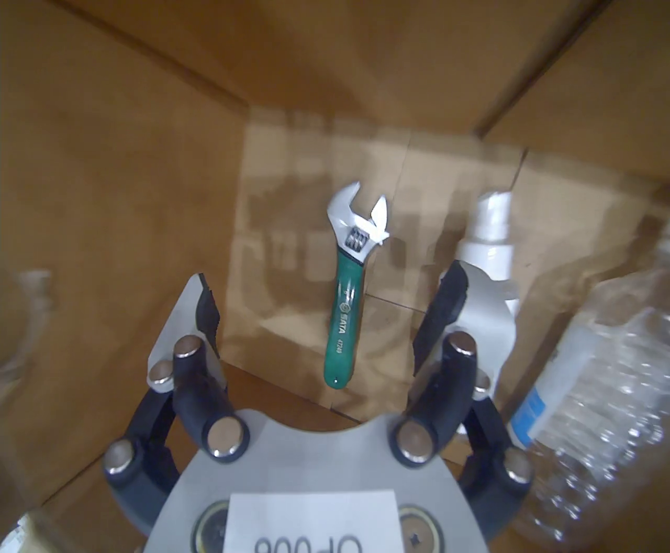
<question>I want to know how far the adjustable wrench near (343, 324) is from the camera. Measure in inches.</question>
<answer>6.9 inches</answer>
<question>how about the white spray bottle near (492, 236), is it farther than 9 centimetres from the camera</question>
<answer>yes</answer>
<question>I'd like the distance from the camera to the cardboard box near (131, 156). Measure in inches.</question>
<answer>4.4 inches</answer>
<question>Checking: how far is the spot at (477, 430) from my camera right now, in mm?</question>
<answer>74 millimetres</answer>
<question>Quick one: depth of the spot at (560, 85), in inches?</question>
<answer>2.7 inches</answer>
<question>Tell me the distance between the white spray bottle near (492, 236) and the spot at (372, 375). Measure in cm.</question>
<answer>12.6 centimetres</answer>
